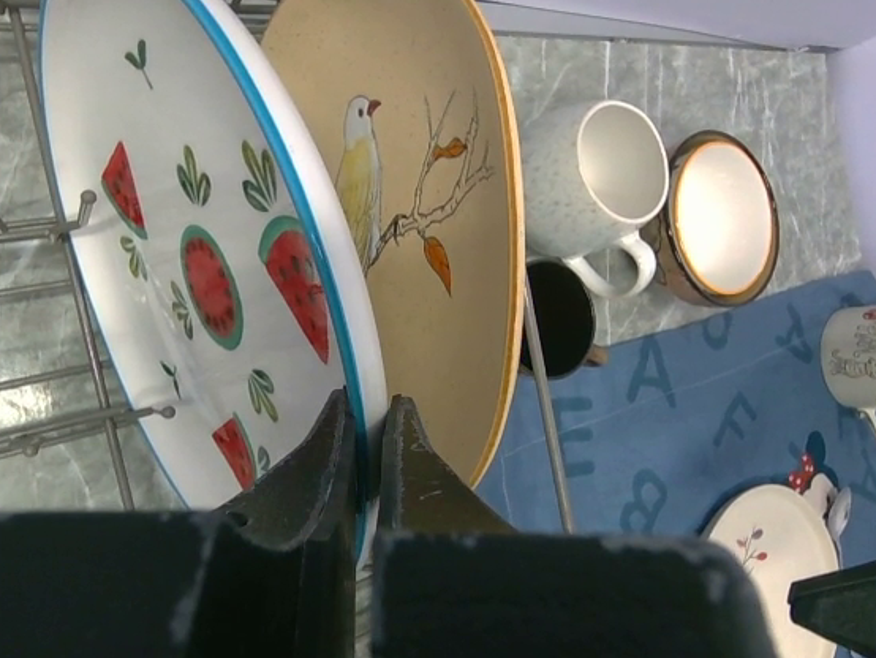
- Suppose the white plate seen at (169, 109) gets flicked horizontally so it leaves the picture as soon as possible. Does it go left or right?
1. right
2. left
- 2
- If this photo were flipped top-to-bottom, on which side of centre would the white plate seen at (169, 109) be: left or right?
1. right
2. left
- 2
